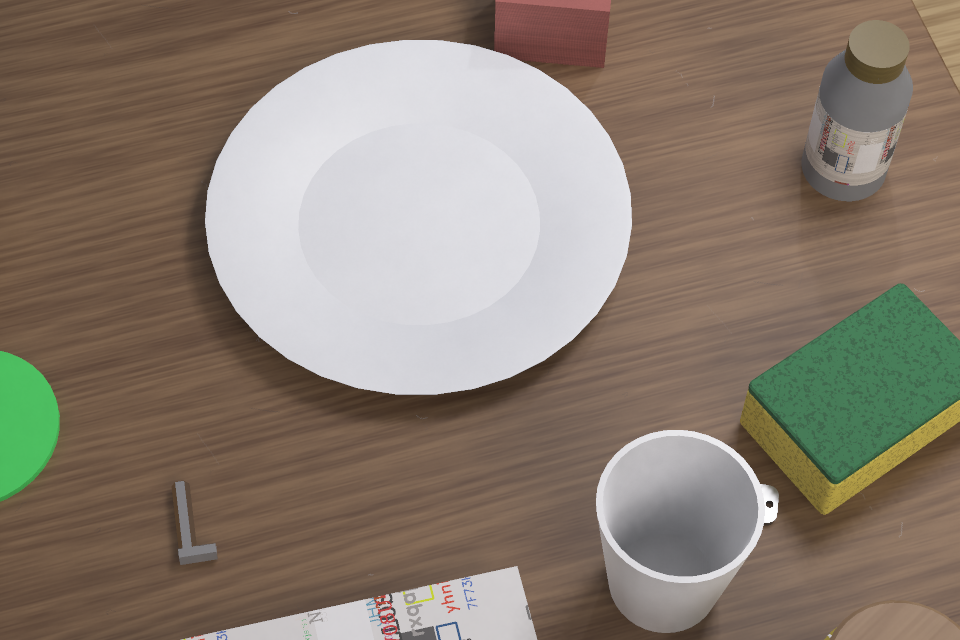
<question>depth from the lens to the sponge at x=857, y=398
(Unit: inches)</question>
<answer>~38.4 in</answer>
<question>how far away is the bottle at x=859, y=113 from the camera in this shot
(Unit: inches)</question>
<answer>~40.1 in</answer>
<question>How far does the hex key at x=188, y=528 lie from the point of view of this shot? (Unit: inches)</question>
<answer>~38.3 in</answer>
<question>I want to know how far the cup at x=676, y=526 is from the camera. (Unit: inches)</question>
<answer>~38.3 in</answer>
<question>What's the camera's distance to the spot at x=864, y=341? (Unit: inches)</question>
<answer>~39.1 in</answer>
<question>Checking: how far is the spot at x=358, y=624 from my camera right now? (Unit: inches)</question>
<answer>~36.8 in</answer>
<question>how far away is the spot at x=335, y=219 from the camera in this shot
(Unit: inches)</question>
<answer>~42.1 in</answer>
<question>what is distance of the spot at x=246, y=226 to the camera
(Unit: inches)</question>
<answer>~41.6 in</answer>
